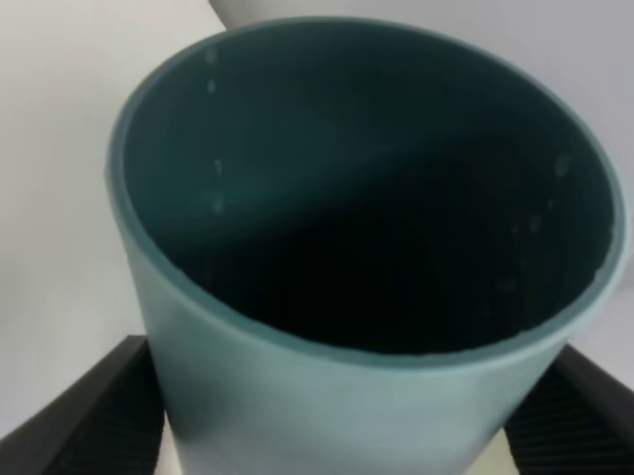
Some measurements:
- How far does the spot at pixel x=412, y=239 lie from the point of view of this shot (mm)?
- 142 millimetres
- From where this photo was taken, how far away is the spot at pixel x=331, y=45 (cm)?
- 11.2 centimetres
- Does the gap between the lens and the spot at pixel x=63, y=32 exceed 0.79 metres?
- No
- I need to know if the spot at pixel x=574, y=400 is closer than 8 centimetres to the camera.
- No
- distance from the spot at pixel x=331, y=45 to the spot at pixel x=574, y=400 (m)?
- 0.077 metres
